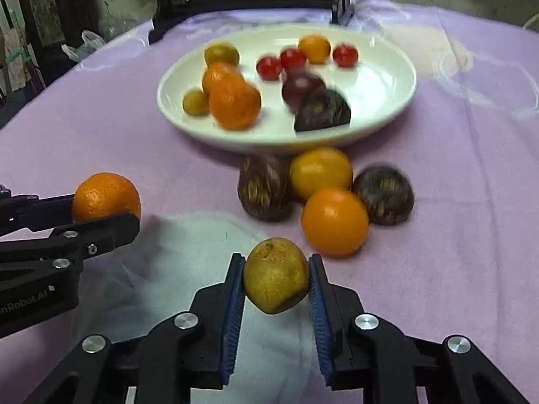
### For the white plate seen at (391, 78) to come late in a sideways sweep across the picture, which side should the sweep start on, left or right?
left

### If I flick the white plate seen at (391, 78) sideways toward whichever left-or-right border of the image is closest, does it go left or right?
right

